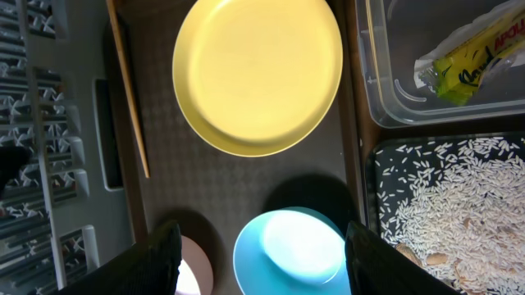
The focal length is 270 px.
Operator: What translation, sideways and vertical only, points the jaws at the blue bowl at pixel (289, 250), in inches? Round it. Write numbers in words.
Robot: right by one inch, then down by six inches
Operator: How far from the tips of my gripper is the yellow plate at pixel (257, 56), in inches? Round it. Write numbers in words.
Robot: nine inches
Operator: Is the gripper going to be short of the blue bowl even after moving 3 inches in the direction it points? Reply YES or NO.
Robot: YES
